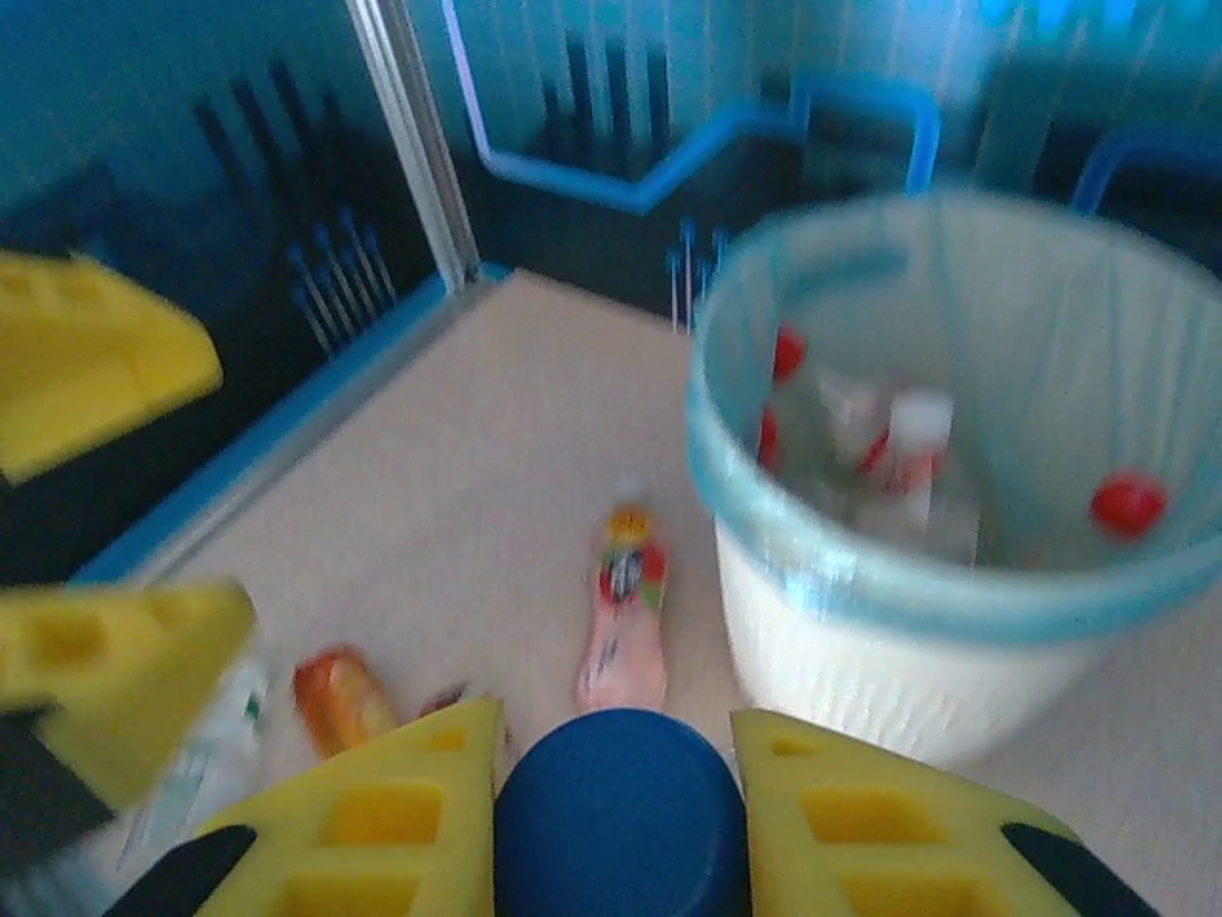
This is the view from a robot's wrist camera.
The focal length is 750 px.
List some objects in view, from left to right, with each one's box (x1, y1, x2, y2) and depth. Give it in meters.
pink plastic bottle: [577, 485, 668, 713], 0.526 m
white trash bin: [687, 193, 1222, 764], 0.419 m
red bottle cap: [773, 325, 808, 382], 0.439 m
clear plastic bottle: [853, 390, 980, 565], 0.423 m
red bottle cap: [1090, 472, 1169, 541], 0.357 m

